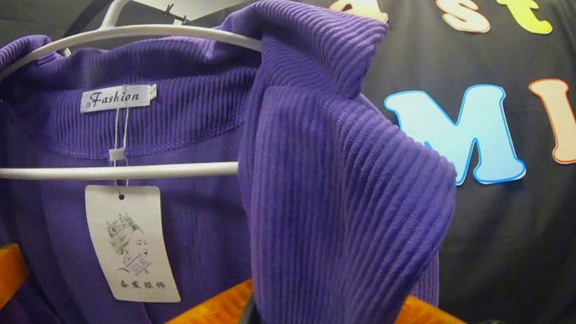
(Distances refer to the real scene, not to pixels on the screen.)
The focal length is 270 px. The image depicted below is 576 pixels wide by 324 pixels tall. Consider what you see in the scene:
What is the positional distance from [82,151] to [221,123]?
0.094 m

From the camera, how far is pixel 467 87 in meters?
0.583

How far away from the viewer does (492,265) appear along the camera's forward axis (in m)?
0.447

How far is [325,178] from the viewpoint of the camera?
97 millimetres

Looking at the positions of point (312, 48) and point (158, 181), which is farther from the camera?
point (158, 181)

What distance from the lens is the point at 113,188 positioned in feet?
0.426

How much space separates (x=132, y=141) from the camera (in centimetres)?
13.9

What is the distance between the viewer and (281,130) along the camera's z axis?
10.2cm

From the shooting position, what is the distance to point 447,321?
2.96 inches

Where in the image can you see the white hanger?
(129, 172)

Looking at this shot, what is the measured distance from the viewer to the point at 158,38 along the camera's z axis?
0.459 feet

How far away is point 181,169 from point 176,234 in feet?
0.148

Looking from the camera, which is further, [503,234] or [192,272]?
[503,234]

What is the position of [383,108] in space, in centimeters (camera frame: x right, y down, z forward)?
(26.2, -16.9, 68.6)

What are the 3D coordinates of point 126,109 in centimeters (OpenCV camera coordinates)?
(-9.9, -3.5, 13.8)

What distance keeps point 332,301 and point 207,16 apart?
58.16 inches

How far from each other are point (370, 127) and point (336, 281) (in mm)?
68

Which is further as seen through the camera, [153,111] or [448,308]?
[448,308]
